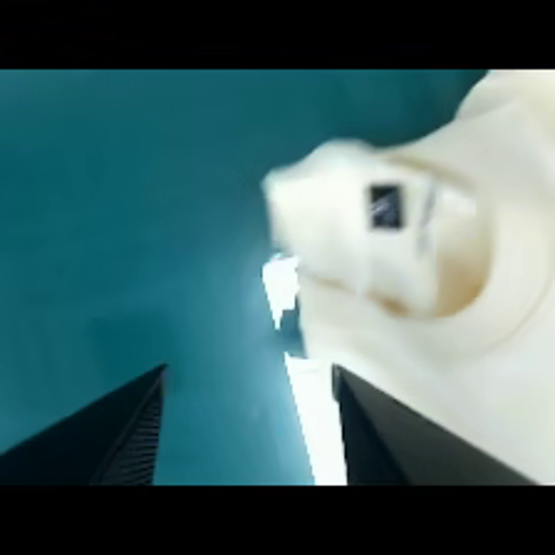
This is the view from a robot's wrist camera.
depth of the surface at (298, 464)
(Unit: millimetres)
283 millimeters
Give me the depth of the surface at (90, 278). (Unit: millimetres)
305 millimeters
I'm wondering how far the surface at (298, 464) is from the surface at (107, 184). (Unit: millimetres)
168 millimeters
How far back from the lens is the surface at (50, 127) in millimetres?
309 millimeters
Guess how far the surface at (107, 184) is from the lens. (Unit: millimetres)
302 millimeters
